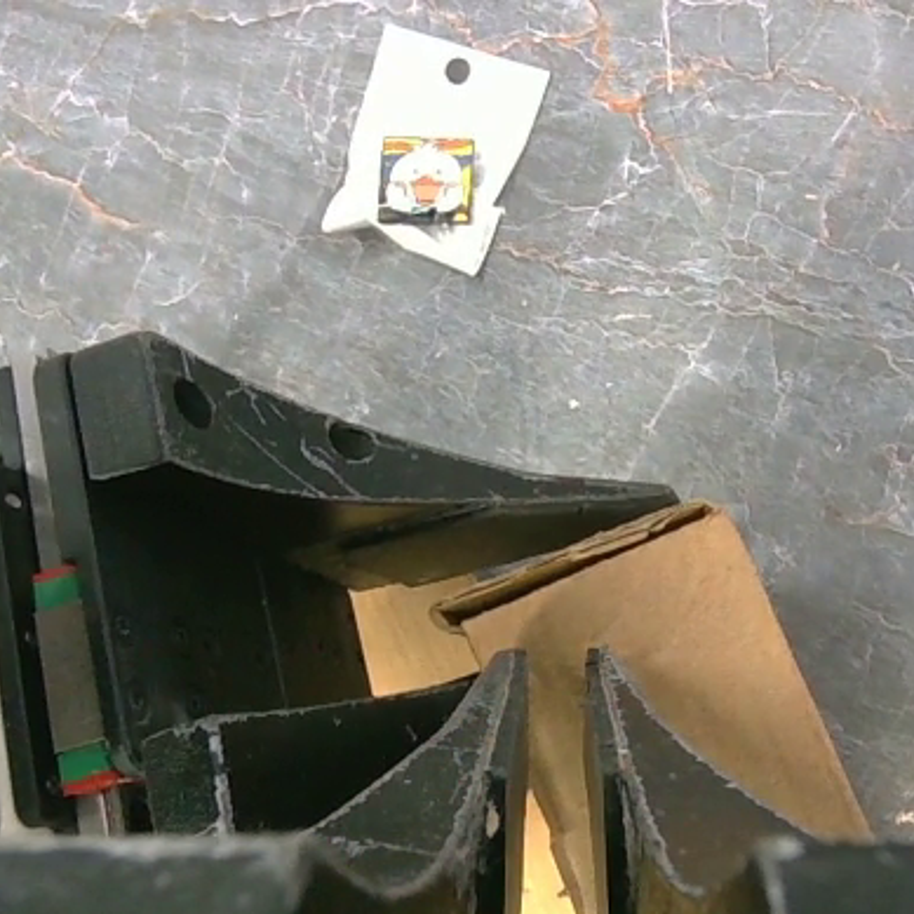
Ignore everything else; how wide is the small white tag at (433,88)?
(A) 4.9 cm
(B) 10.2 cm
(A)
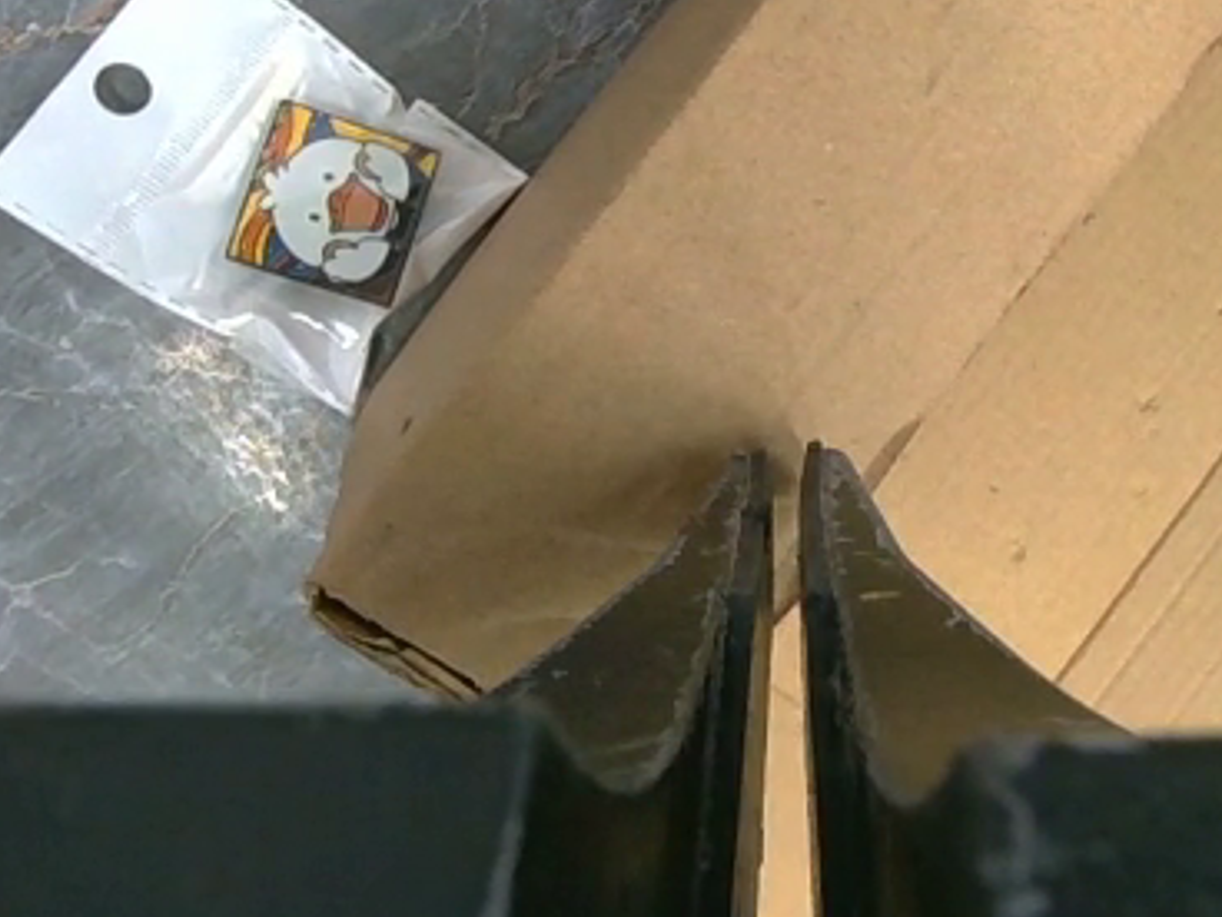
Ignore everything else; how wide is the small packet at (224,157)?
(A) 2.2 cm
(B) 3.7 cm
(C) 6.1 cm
(C)
